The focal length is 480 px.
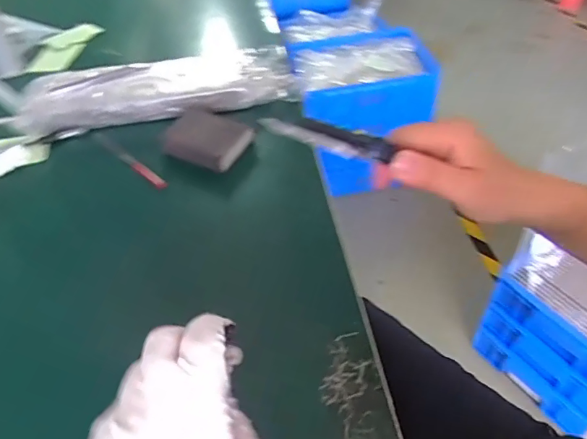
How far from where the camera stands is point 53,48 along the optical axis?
793mm

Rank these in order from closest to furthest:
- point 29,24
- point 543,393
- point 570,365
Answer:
point 29,24
point 570,365
point 543,393

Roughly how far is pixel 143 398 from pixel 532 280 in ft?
2.86

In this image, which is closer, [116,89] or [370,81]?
[116,89]

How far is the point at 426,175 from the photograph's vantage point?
29.9cm

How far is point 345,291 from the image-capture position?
1.688 feet

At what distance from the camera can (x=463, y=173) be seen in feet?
0.98

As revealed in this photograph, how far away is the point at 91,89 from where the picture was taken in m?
0.63

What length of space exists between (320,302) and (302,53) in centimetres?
102.5

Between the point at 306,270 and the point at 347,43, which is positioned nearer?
the point at 306,270

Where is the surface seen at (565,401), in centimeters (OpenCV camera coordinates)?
(53.5, 35.8, 93.5)

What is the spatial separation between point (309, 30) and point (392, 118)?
47.1 centimetres

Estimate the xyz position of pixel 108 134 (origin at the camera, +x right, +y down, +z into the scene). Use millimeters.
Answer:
(-243, -112, 624)

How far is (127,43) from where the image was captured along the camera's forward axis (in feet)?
4.94

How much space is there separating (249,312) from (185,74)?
13.38 inches

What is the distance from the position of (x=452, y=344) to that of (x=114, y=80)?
1.10m

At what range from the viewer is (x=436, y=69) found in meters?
1.27

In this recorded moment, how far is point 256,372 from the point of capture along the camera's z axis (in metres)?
0.53

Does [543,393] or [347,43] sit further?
[347,43]

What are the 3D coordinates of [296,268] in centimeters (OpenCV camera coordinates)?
(0.4, 5.5, 52.6)

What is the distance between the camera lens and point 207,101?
24.57 inches

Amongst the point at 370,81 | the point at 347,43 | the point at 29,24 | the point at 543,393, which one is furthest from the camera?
the point at 347,43

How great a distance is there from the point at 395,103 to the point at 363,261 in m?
0.46
